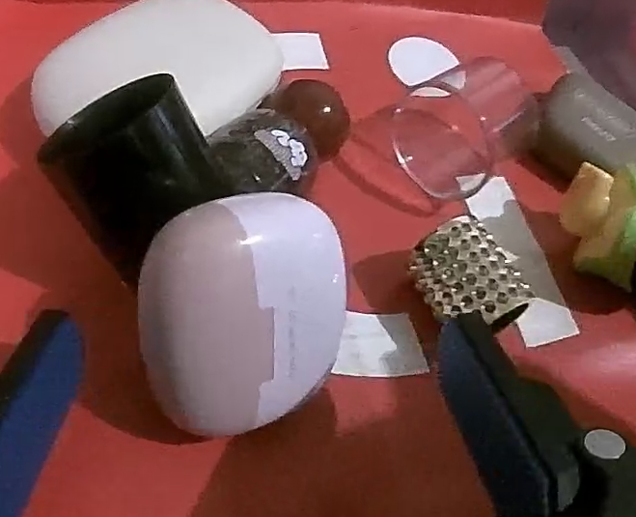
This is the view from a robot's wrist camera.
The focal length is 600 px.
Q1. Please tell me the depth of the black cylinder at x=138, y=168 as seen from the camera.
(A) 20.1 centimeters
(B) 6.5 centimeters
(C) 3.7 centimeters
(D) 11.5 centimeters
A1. D

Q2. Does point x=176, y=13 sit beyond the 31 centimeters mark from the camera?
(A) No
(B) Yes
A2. A

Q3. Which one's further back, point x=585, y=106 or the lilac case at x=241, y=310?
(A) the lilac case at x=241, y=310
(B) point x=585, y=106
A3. B

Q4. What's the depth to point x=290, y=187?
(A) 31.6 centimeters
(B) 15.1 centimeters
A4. B

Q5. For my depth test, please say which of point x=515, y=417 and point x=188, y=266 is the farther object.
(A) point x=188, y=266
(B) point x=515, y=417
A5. A

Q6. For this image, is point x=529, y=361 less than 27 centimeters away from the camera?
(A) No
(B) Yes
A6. B

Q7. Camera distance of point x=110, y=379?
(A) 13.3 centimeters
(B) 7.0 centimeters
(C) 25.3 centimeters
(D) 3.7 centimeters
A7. A

